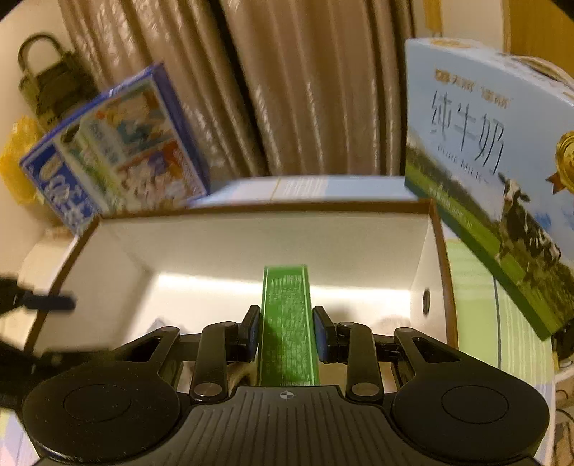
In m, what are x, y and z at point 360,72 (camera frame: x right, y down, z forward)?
(0.304, -0.735, 0.917)

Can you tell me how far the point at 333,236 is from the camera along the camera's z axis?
0.203 m

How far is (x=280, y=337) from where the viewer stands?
12.1 centimetres

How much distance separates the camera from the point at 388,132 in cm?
104.7

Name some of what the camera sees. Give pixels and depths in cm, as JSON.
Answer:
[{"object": "green carton", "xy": [287, 323], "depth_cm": 12.6}]

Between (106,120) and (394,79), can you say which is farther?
(394,79)

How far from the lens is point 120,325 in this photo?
0.288 m

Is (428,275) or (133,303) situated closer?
(428,275)

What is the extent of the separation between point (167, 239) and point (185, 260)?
1.41 inches

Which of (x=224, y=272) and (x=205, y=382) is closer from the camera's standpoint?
(x=205, y=382)

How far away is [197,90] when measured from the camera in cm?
112.4

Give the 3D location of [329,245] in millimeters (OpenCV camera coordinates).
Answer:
(34, -2, 212)

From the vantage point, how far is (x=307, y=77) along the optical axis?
100.4 cm

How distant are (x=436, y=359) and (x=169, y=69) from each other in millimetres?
1546

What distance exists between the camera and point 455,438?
3.6 centimetres

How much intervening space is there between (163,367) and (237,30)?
1284mm

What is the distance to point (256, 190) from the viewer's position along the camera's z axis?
1.335 feet

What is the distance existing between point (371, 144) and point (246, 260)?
1.124 m
